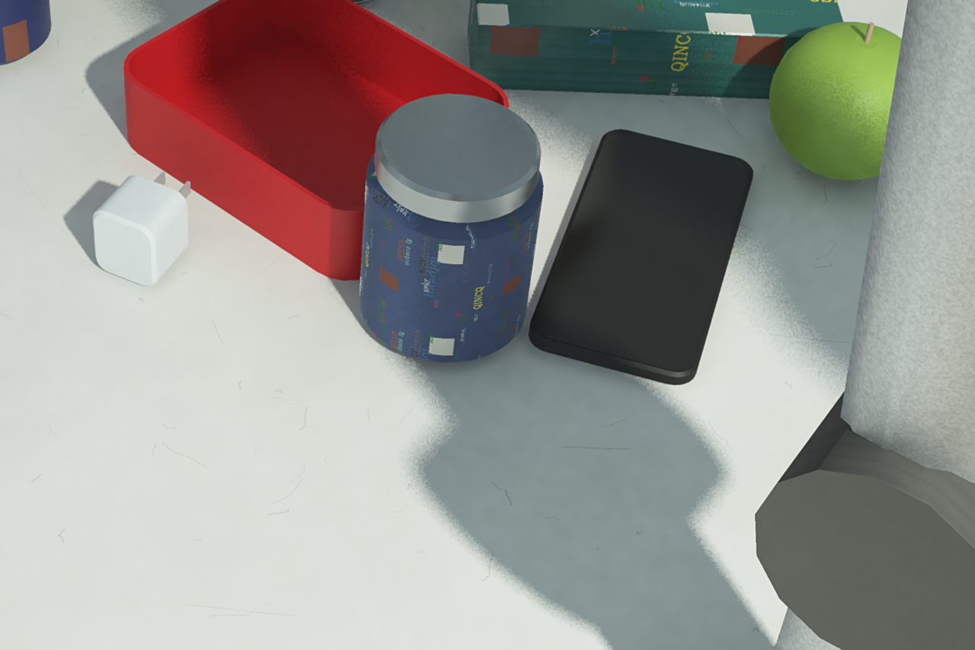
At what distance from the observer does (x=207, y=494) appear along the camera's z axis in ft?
2.524

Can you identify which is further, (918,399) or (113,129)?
(113,129)

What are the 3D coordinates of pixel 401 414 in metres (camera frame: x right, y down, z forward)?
(-0.036, 0.037, 0.809)

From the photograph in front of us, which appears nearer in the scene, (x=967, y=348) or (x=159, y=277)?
(x=967, y=348)

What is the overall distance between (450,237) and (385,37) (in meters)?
0.194

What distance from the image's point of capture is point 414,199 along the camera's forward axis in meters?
0.769

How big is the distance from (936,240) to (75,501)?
0.402 meters

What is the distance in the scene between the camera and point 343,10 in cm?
94.5

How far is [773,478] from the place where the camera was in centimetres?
80.2

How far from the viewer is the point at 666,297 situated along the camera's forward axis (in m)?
0.861

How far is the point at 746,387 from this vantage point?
2.747 feet

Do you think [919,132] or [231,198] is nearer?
[919,132]

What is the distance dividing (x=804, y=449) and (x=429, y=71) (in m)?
0.425

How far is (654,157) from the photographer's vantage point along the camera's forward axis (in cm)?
92.9

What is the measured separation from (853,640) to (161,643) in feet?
0.904

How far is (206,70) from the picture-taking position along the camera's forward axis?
0.948 meters

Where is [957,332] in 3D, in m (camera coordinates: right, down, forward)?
(0.118, 0.002, 0.491)
